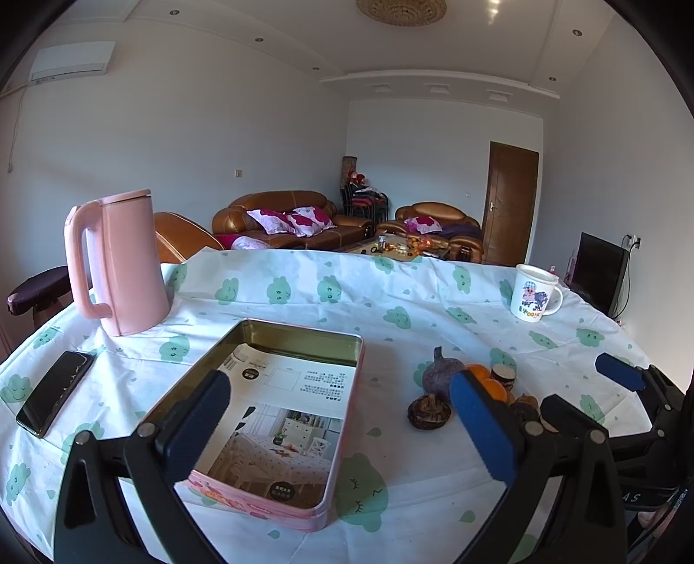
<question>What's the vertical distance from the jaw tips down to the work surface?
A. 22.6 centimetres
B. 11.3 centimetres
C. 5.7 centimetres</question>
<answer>B</answer>
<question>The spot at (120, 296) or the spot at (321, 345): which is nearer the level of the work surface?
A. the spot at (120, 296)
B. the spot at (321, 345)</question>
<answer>B</answer>
